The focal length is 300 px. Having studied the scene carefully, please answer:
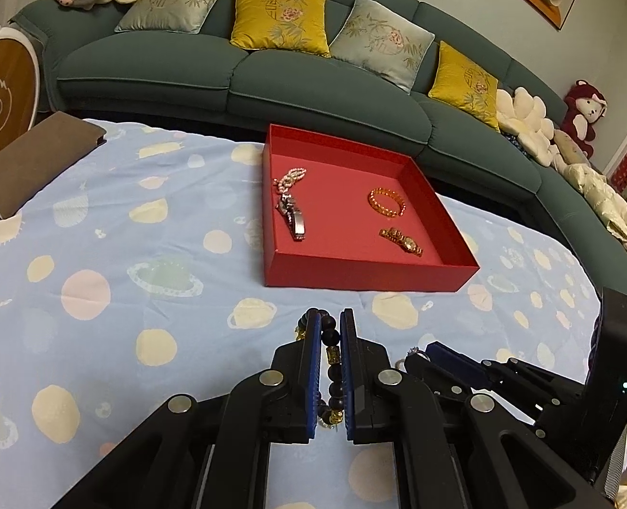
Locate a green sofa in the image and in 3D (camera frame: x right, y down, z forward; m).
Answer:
(235,73), at (-0.252, -0.556, 0.778)

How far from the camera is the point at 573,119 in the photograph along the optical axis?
1.389 metres

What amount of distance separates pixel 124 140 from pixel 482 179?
1200mm

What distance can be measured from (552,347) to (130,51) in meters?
1.336

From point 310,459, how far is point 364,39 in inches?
54.83

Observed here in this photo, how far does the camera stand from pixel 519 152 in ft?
3.695

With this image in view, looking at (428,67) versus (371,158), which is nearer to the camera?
(371,158)

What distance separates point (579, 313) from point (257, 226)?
0.633 m

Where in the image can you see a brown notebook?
(36, 160)

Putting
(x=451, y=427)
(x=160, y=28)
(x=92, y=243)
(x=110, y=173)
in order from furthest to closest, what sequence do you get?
(x=160, y=28), (x=110, y=173), (x=92, y=243), (x=451, y=427)

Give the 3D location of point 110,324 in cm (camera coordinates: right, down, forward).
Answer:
(-16.6, 5.8, 19.6)

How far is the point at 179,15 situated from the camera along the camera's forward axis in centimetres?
81.2

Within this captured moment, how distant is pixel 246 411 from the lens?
64 mm

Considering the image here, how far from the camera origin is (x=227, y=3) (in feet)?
3.016

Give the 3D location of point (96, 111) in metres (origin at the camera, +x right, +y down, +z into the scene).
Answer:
(-0.843, -0.535, 0.812)

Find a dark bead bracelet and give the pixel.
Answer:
(333, 376)

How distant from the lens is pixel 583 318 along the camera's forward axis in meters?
0.413

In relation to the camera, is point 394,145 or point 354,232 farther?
point 394,145

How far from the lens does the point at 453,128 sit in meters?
0.978

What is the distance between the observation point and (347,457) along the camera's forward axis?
0.612ft
